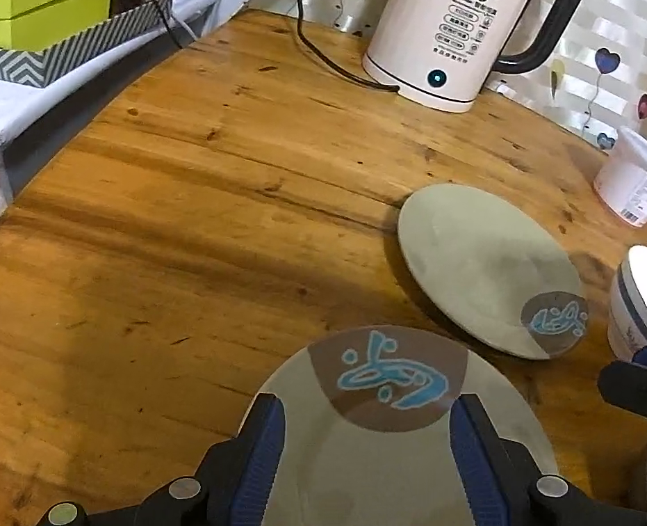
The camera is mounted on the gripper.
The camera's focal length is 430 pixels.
Less than 100 mm between the lens and the spot at (243, 460)?
Answer:
yes
From where this photo was taken, how far away is the spot at (84, 153)? (in mm) Digits only.
Answer:
258
Camera-wise, the spot at (86, 7) or the spot at (79, 517), which is closer?
Answer:
spot at (79, 517)
